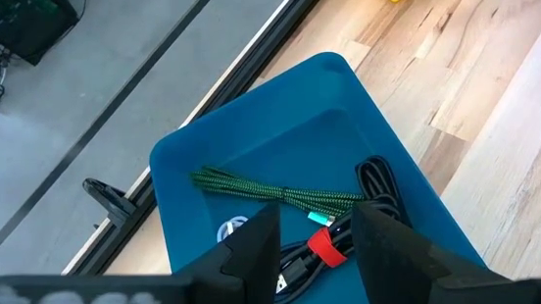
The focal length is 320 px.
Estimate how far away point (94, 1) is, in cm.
218.0
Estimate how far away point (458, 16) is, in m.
0.318
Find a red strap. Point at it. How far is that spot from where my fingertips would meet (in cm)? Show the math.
Where the fingertips would meet: at (319, 217), depth ≈ 11.0 cm
Red strap: at (319, 242), depth ≈ 23.4 cm
Forward = object depth - fingertip depth = 23.4 - 11.0 = 12.4 cm
Right of the fingertips ≈ 1.2 cm
Down from the fingertips ≈ 4.0 cm
Distance = √(forward² + right² + down²) = √(12.4² + 1.2² + 4.0²) = 13.1 cm
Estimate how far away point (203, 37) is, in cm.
169.6
